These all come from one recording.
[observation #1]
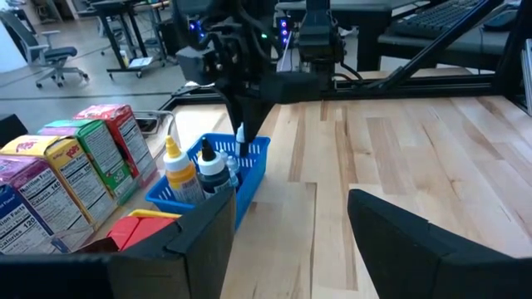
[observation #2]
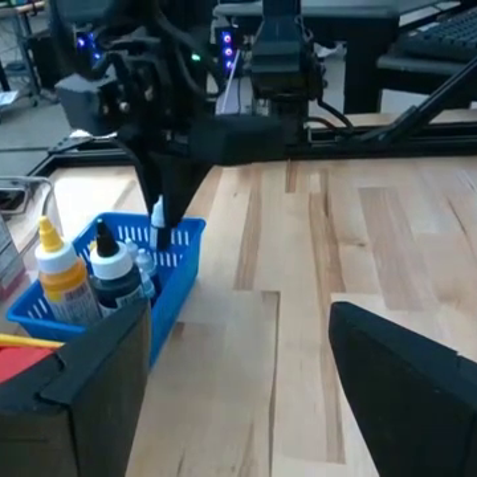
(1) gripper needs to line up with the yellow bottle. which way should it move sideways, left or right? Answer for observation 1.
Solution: Left.
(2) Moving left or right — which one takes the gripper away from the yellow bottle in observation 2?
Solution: Right.
